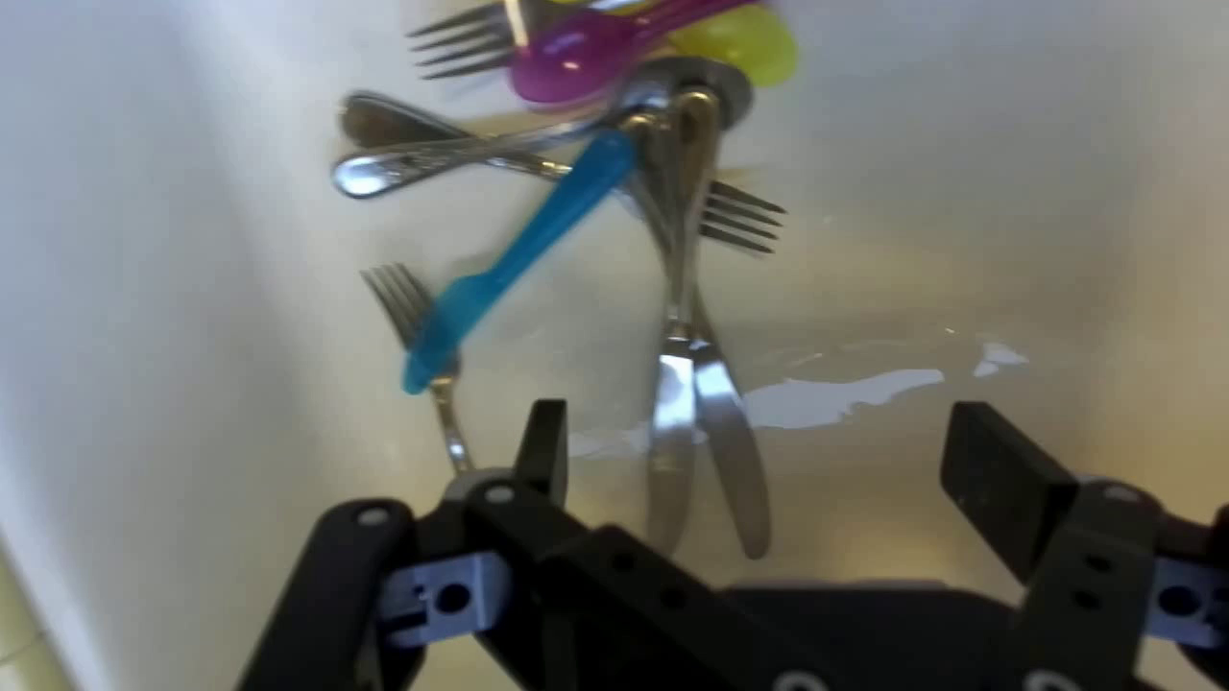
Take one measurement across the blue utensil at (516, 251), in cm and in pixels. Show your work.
True size ≈ 16.2 cm
Endpoints: (404, 370), (627, 137)
Size in pixels = √((627 - 404)² + (370 - 137)²) = 323 px
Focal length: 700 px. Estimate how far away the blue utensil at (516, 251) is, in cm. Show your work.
Distance from the camera = focal length · true size / size in pixels = 700 · 16.2 / 323 = 35.1 cm
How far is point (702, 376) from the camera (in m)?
0.36
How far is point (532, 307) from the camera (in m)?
0.36
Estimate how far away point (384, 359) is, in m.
0.37
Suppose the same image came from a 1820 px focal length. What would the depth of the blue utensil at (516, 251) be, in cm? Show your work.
Distance from the camera = focal length · true size / size in pixels = 1820 · 16.2 / 323 = 91.3 cm
